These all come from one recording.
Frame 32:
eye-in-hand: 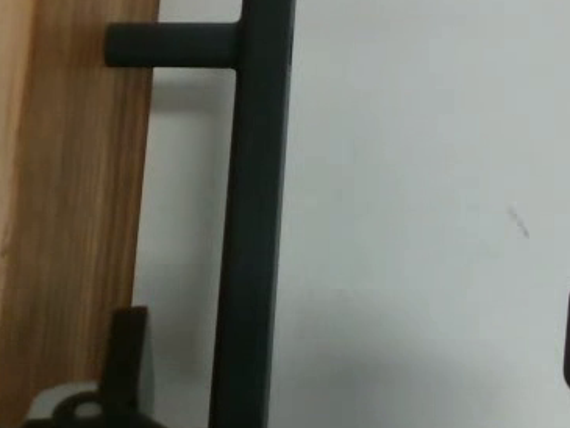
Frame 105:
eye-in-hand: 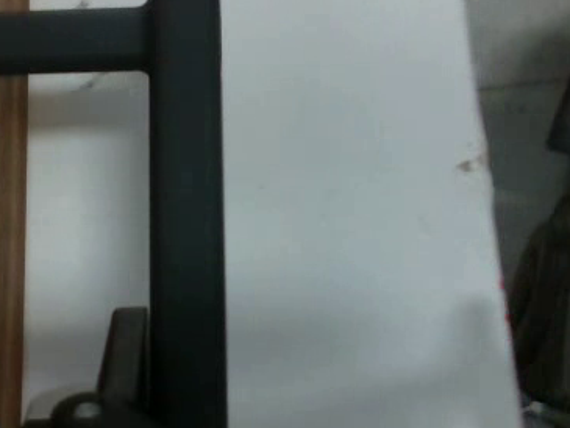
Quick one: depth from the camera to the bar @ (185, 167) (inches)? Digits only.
7.0
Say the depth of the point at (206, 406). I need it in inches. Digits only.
6.7
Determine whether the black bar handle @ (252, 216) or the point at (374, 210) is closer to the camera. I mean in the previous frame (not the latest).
black bar handle @ (252, 216)
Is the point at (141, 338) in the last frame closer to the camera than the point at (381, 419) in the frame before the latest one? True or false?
true
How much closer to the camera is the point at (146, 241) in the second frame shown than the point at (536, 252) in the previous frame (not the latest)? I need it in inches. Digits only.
2.3
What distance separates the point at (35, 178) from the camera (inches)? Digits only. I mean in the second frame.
9.9
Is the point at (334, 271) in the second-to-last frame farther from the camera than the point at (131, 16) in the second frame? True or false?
true
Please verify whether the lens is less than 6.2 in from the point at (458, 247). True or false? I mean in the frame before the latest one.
false
